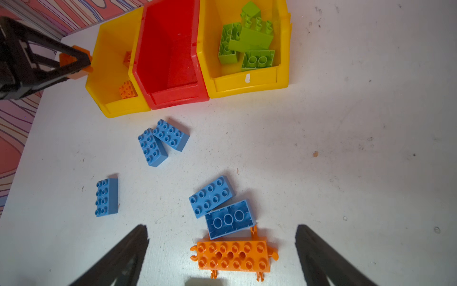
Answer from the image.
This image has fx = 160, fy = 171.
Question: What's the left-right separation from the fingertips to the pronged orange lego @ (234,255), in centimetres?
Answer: 1.5 centimetres to the right

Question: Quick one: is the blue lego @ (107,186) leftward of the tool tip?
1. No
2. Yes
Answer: 2

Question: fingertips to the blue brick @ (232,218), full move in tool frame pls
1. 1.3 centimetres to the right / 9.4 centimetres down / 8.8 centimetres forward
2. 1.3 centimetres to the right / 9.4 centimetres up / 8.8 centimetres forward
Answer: 1

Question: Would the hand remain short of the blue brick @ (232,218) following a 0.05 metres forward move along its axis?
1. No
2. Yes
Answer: 2

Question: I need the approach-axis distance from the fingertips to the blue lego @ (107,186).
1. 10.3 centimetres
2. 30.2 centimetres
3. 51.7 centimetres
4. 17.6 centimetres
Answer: 4

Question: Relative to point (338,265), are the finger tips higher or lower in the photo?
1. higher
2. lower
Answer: 1

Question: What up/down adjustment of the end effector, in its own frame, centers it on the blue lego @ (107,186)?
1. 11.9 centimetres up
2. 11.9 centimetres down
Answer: 2

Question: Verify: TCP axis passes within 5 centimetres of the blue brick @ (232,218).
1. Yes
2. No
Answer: 2

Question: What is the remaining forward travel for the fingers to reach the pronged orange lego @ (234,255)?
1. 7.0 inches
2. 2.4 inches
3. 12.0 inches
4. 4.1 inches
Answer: 2

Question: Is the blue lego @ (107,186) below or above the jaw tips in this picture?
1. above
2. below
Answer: 1

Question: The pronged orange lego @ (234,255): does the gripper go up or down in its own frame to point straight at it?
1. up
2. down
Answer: 2

